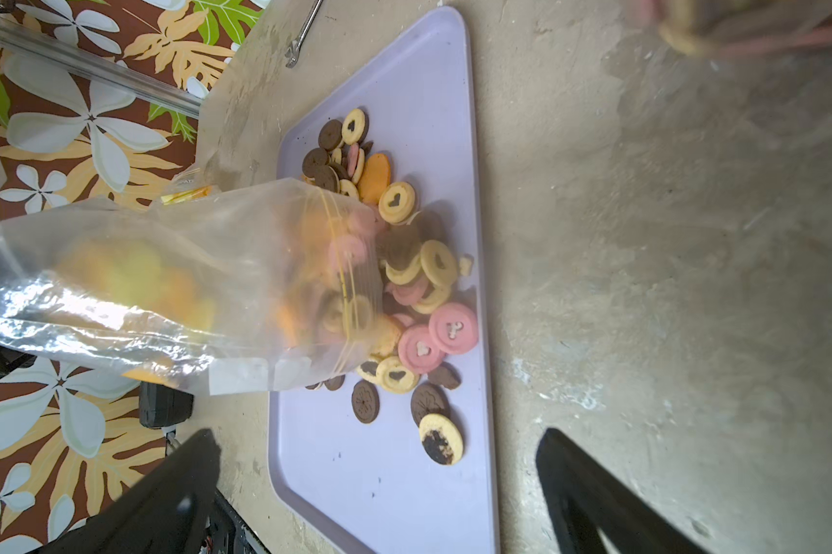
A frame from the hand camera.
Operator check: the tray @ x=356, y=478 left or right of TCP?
left
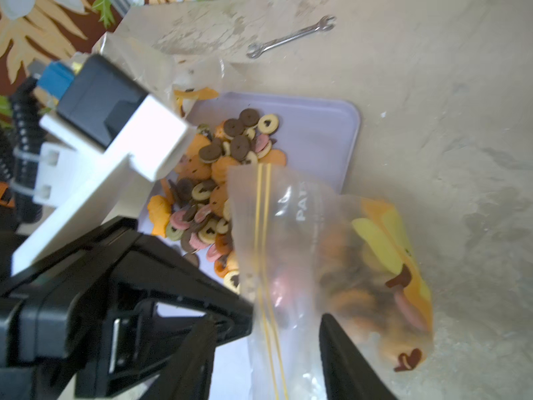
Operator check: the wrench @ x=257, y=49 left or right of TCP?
left
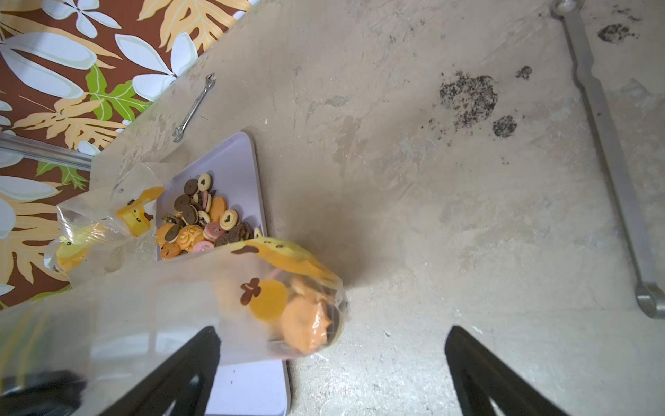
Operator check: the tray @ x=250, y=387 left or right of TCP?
left
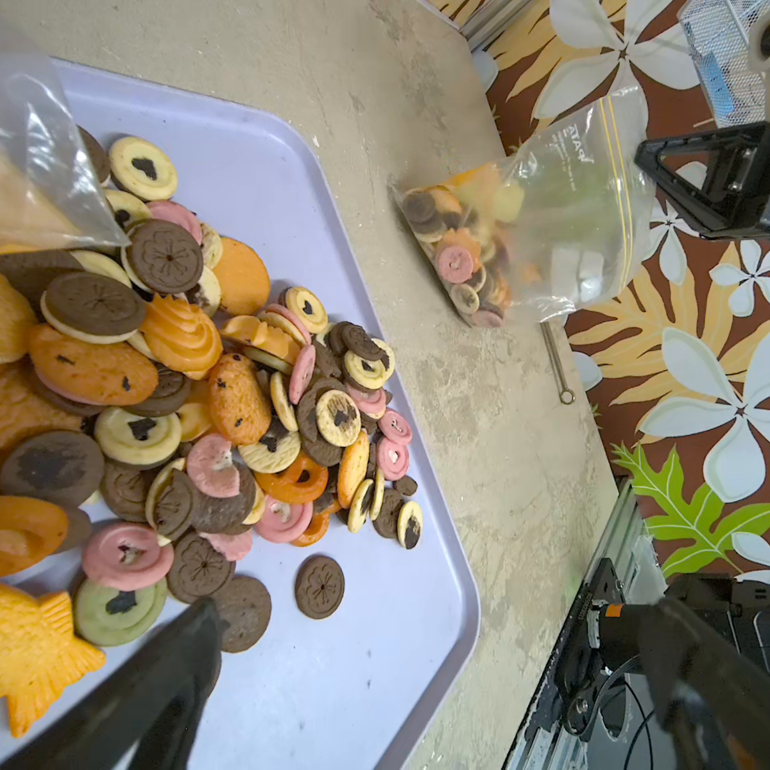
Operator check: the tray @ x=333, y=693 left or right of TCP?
left
